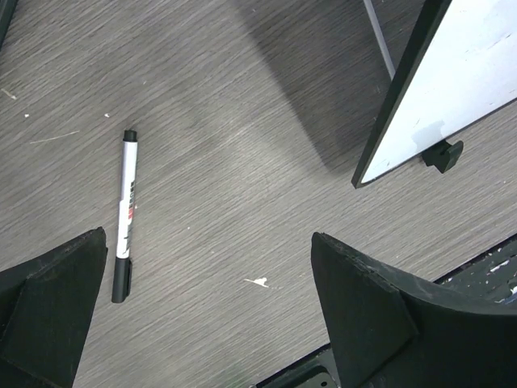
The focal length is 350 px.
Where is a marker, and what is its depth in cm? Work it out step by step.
Pixel: (126, 205)
Opposite edges: (120, 302), (132, 130)
Span in pixels = sqrt((132 - 120)**2 + (302 - 130)**2) = 172 px
True span ~ 14.2 cm
Distance = focal length * true span / span in pixels = 350 * 14.2 / 172 = 28.9 cm
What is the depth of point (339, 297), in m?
0.12
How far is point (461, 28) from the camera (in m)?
0.12
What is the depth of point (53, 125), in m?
0.25
